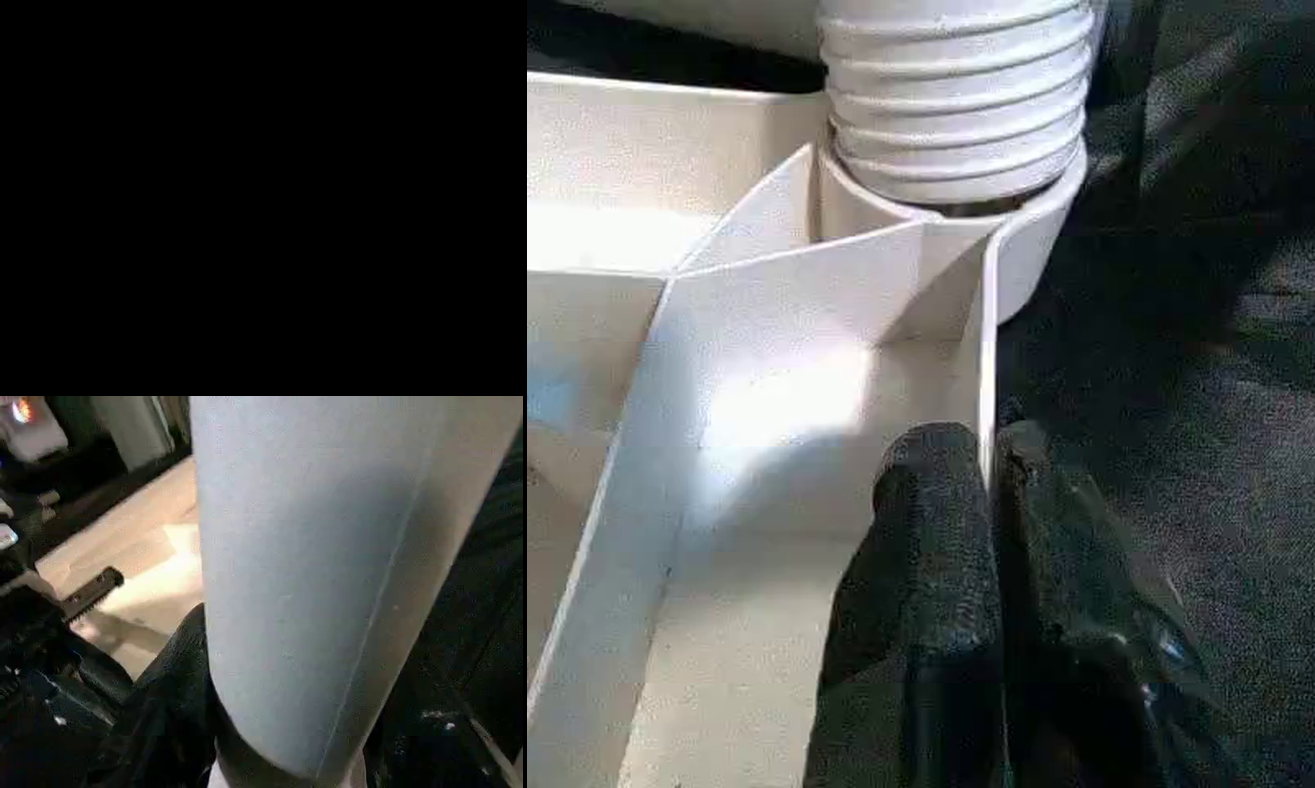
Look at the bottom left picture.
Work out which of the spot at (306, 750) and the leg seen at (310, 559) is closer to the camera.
The leg seen at (310, 559).
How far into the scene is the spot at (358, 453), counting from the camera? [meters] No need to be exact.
0.04 m.
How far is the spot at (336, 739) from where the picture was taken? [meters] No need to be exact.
0.07 m.
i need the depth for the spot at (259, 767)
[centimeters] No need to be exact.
8 cm.
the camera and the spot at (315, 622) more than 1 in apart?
Yes.
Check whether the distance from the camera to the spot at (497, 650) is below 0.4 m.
Yes.
